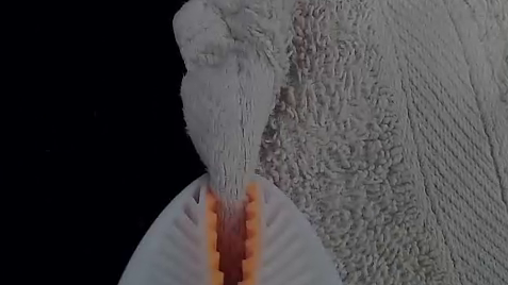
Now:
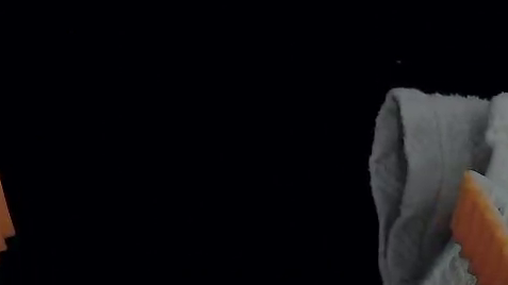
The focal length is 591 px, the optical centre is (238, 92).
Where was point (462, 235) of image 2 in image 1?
on the gripper
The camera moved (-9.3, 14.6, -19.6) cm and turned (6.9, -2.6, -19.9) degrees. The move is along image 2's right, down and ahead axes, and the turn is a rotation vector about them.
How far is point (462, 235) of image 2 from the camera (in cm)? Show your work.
In image 1: it moves with the camera, so can't triangulate
Depth ≈ 11.9 cm
